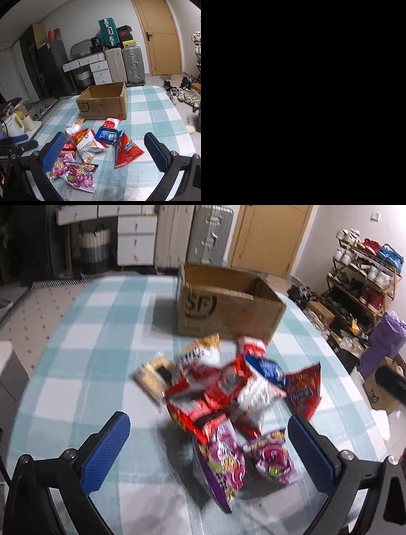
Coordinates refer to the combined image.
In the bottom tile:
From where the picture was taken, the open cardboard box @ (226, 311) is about 33 cm away.
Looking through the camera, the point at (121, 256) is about 141 cm away.
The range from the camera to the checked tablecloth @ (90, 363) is 29 cm.
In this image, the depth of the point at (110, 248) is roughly 141 cm.
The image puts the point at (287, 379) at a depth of 31 cm.
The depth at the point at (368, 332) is 109 cm.
